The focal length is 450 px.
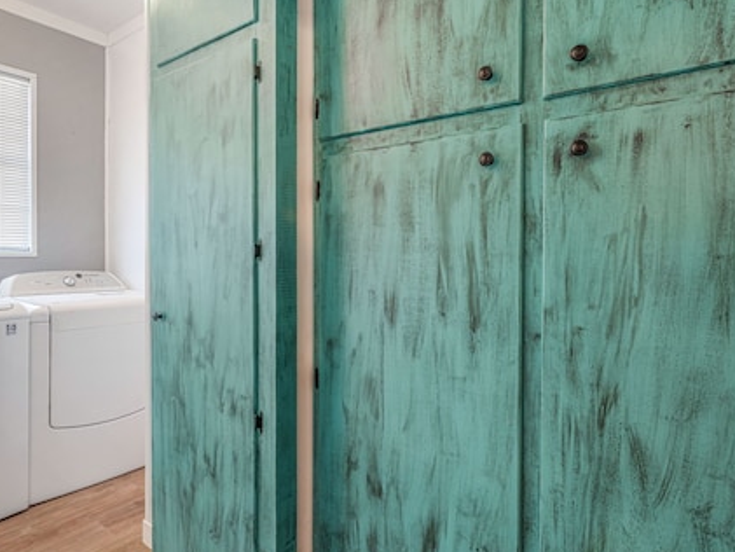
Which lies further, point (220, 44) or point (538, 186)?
point (220, 44)

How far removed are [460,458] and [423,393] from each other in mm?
164

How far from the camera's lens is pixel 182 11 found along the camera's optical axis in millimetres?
1395

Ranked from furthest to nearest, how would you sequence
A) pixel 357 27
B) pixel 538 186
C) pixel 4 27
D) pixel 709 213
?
pixel 4 27 → pixel 357 27 → pixel 538 186 → pixel 709 213

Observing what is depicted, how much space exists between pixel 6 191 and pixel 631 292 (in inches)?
125

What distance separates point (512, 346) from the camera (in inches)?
39.9

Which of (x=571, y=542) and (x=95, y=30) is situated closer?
(x=571, y=542)

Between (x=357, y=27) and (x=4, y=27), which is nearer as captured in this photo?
(x=357, y=27)

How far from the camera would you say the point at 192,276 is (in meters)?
1.43

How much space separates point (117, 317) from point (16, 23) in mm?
1917

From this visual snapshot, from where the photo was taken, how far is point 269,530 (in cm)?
128

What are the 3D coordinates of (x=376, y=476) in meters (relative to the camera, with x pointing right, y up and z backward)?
(0.01, -0.54, -1.25)

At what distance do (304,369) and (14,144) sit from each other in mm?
2534

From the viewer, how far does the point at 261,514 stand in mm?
1300

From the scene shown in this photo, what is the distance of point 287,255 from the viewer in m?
1.25

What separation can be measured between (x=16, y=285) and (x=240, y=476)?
6.41 ft

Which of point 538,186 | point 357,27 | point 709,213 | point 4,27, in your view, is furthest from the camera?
point 4,27

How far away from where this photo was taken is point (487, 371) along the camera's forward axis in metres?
1.05

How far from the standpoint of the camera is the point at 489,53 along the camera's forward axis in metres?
0.99

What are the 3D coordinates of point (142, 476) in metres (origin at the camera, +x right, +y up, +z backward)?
(-1.23, -1.07, -2.36)

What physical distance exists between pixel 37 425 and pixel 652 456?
92.6 inches

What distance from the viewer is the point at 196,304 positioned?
142 centimetres

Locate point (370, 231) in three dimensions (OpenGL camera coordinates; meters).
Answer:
(0.00, 0.12, -1.21)
